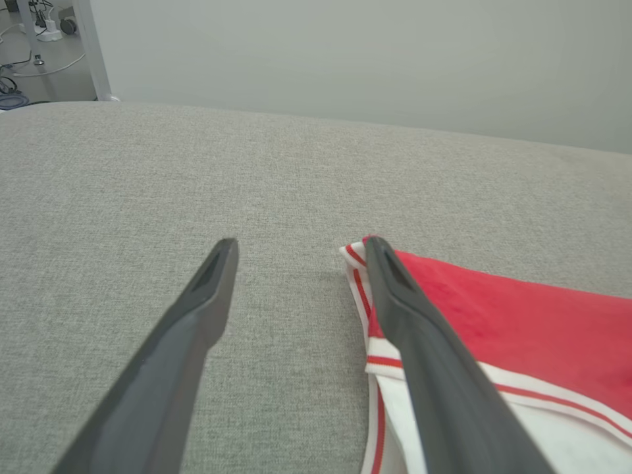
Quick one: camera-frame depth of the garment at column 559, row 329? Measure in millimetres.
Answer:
About 212 millimetres.
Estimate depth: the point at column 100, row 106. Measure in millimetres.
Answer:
About 340 millimetres.
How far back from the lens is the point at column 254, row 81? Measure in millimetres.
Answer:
About 575 millimetres.
